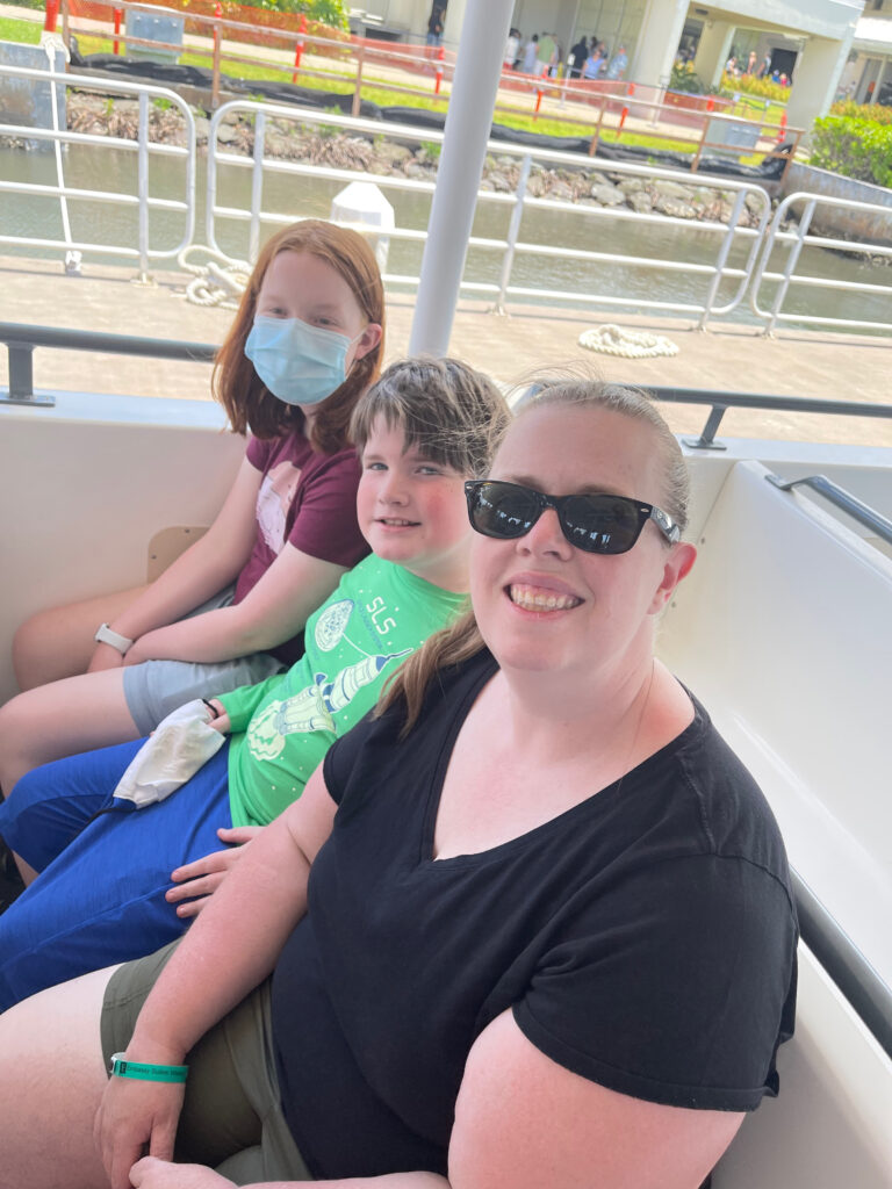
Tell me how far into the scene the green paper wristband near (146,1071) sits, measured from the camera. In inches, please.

around 38.9 inches

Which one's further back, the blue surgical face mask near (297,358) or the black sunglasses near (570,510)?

the blue surgical face mask

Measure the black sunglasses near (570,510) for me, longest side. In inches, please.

around 6.3 inches

